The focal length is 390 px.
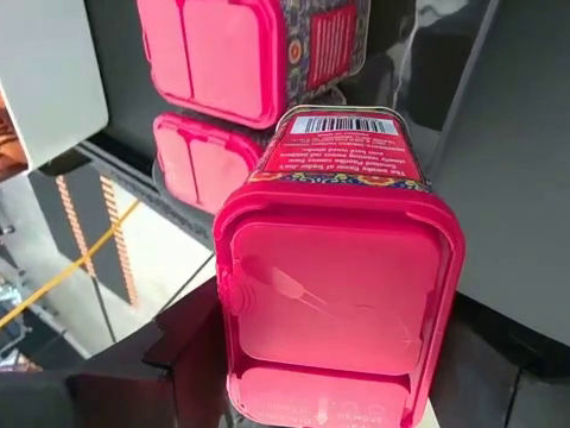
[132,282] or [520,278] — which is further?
[132,282]

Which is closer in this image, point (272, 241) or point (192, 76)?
point (272, 241)

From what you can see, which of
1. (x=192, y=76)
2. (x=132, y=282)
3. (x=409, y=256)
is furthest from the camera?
(x=132, y=282)

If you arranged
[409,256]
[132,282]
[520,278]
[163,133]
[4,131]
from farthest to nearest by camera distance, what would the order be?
[132,282] → [4,131] → [520,278] → [163,133] → [409,256]

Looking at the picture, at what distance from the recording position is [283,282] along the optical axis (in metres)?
0.073

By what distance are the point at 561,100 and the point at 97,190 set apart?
8.688 ft

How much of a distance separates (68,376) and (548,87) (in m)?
0.192

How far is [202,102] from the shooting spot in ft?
0.508

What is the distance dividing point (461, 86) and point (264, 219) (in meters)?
0.151

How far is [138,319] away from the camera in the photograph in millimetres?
3393

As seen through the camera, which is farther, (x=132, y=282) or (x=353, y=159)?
(x=132, y=282)

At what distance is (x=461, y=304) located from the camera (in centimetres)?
7.8

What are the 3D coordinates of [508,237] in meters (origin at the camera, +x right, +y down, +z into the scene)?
(0.120, 0.012, 0.203)

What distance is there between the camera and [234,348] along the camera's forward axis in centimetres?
8.2

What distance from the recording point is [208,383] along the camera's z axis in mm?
73

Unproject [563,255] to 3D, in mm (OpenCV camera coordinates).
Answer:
(142, 21, 192)

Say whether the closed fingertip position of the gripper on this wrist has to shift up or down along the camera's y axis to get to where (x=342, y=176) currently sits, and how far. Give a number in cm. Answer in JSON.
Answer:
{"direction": "up", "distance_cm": 2.7}

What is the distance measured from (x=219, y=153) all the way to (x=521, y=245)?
16.5cm

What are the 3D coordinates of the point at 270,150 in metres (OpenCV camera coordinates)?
(-0.003, -0.015, 0.090)

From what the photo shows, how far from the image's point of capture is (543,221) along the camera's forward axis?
0.189 meters

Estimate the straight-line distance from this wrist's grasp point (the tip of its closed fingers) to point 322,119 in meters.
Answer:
0.047

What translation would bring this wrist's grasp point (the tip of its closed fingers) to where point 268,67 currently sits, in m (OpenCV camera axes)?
(-0.018, -0.070, 0.022)

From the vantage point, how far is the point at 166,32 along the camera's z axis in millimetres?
145

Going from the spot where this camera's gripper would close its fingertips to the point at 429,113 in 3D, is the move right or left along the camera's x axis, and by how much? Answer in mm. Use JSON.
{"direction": "right", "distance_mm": 60}

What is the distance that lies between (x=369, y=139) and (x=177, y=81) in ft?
0.310

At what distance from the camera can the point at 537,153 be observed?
0.571 feet

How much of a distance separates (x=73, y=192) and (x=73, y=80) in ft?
8.956
